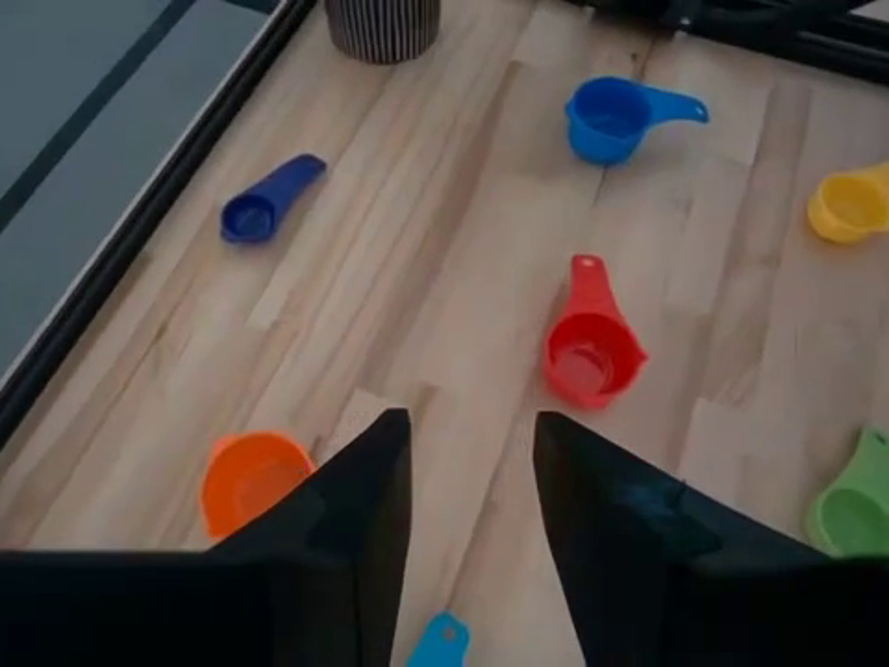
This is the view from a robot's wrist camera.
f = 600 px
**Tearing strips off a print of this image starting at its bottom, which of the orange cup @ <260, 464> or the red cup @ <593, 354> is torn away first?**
The orange cup

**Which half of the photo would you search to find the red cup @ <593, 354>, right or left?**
Right

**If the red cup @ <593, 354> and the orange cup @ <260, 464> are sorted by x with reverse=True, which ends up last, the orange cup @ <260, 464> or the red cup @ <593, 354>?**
The orange cup

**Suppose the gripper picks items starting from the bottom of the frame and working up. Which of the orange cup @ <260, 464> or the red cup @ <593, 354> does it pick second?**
The red cup

